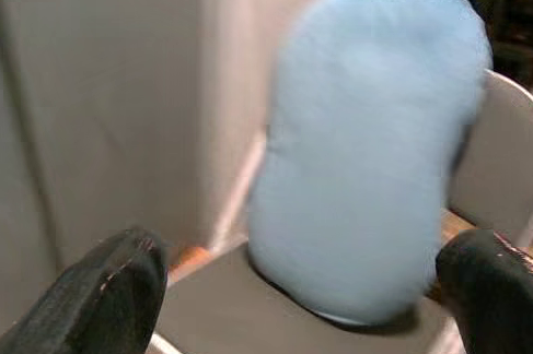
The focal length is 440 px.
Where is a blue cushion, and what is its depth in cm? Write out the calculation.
Pixel: (383, 62)
Edges: (271, 121), (450, 170)
Span in pixels = sqrt((450 - 271)^2 + (170 - 121)^2) = 186 px
True span: about 23.0 cm
Distance = focal length * true span / span in pixels = 440 * 23.0 / 186 = 54.4 cm
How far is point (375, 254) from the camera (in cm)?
51.8
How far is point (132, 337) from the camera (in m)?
0.081
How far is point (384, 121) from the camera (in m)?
0.503
